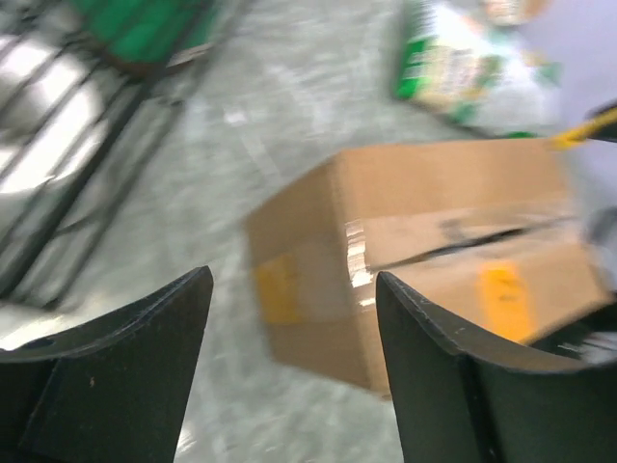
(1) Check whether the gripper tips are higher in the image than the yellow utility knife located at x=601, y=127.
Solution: no
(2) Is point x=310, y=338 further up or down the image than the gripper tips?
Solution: down
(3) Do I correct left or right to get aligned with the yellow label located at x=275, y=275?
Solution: left
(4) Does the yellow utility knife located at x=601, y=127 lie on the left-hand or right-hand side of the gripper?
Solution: right
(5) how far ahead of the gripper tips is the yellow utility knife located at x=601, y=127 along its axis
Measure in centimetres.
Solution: 21.1 cm
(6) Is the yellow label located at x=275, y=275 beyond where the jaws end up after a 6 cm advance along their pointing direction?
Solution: yes
